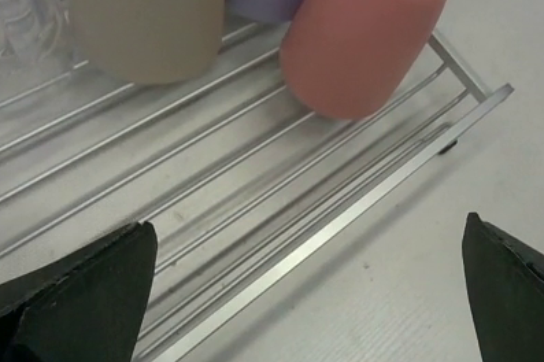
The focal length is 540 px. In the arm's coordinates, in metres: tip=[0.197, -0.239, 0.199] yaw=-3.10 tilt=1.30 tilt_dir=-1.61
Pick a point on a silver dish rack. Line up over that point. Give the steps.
Silver dish rack: pixel (244, 178)
Spot straight below the gripper: (217, 344)
Gap right in the image ≈ 0.007 m
Gap up in the image ≈ 0.105 m
Image right, in the arm's axes = (cos(yaw), sin(yaw)) = (cos(-3.10), sin(-3.10)) = (-0.999, -0.042)
Image up, in the arm's axes = (-sin(yaw), cos(yaw)) = (0.042, -0.999)
Move = gap right × image right + gap up × image up = 0.007 × (-0.999, -0.042) + 0.105 × (0.042, -0.999) = (-0.003, -0.105) m
Goal = tip + move = (0.197, -0.239) + (-0.003, -0.105) = (0.194, -0.344) m
Length of the move = √((-0.003)² + (-0.105)²) = 0.105 m
Lined up already (within 0.02 m)? 0.105 ≥ 0.02, so no
